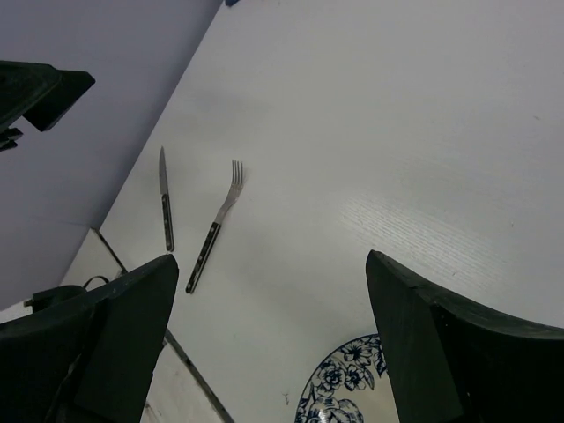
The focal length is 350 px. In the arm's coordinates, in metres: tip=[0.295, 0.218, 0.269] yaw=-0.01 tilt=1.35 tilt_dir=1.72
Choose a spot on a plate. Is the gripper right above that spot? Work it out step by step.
Plate: at (347, 389)
Spot straight below the gripper: (422, 320)
Gap right in the image ≈ -0.083 m
Gap up in the image ≈ -0.060 m
Image right, in the arm's axes = (cos(yaw), sin(yaw)) = (cos(-0.01), sin(-0.01)) = (1.000, -0.010)
Image up, in the arm's axes = (-sin(yaw), cos(yaw)) = (0.010, 1.000)
Move = gap right × image right + gap up × image up = -0.083 × (1.000, -0.010) + (-0.060) × (0.010, 1.000) = (-0.084, -0.059) m
Goal = tip + move = (0.295, 0.218) + (-0.084, -0.059) = (0.211, 0.159) m
Distance to move = √((-0.084)² + (-0.059)²) = 0.103 m
Lined up (within 0.02 m)? 0.103 ≥ 0.02, so no
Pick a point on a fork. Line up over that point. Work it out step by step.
Fork: at (238, 180)
Spot straight below the gripper: (422, 320)
Gap right in the image ≈ -0.234 m
Gap up in the image ≈ 0.226 m
Image right, in the arm's axes = (cos(yaw), sin(yaw)) = (cos(-0.01), sin(-0.01)) = (1.000, -0.010)
Image up, in the arm's axes = (-sin(yaw), cos(yaw)) = (0.010, 1.000)
Move = gap right × image right + gap up × image up = -0.234 × (1.000, -0.010) + 0.226 × (0.010, 1.000) = (-0.232, 0.228) m
Goal = tip + move = (0.295, 0.218) + (-0.232, 0.228) = (0.063, 0.446) m
Distance to move = √((-0.232)² + 0.228²) = 0.325 m
Lined up already (within 0.02 m)? 0.325 ≥ 0.02, so no
